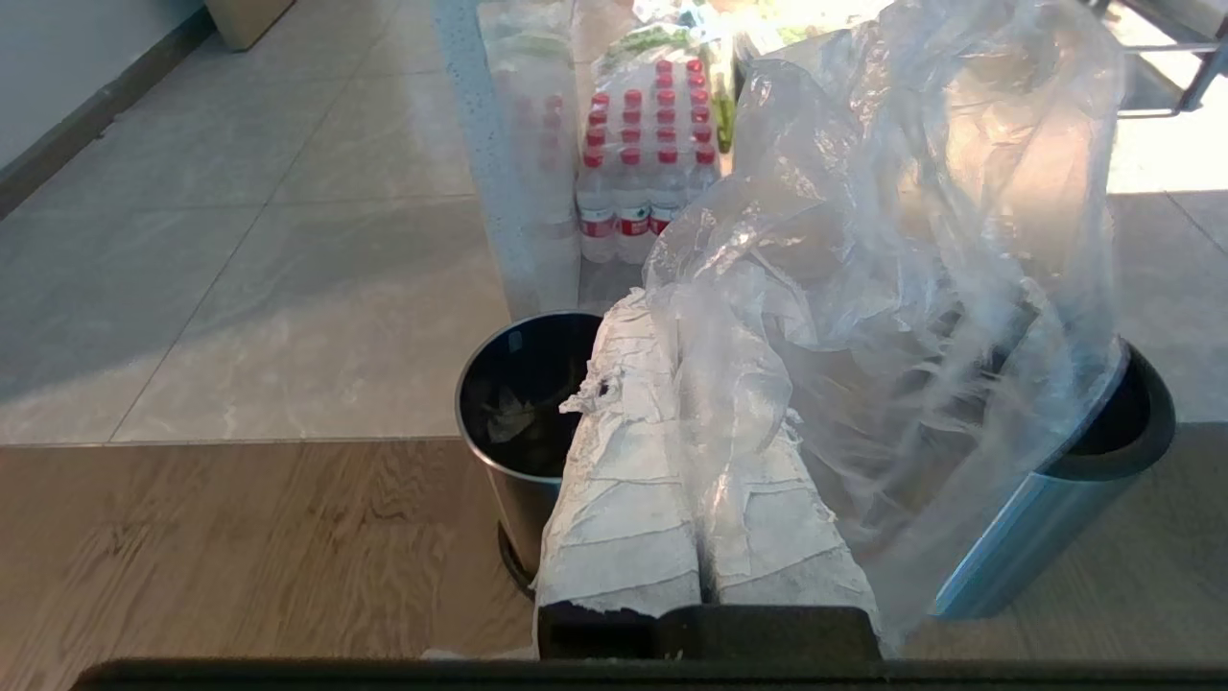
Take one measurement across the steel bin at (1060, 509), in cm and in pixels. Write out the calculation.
Real size ≈ 31.6 cm
Edges: (979, 617), (1161, 377)
Apparent size = √((1161 − 979)² + (617 − 377)²) = 301 px
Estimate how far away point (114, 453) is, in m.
0.913
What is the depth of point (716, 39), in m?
1.380
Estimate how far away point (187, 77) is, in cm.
179.5
